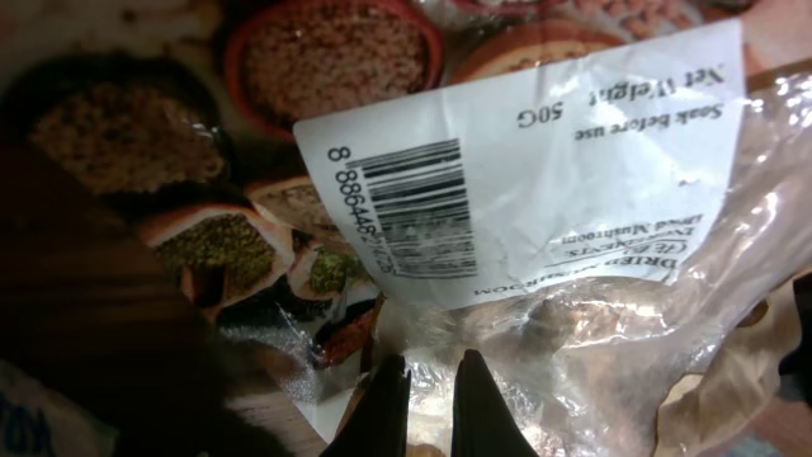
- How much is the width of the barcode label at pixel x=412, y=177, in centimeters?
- 1.4 cm
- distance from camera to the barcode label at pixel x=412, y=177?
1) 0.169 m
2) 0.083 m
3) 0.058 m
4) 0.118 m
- 3)
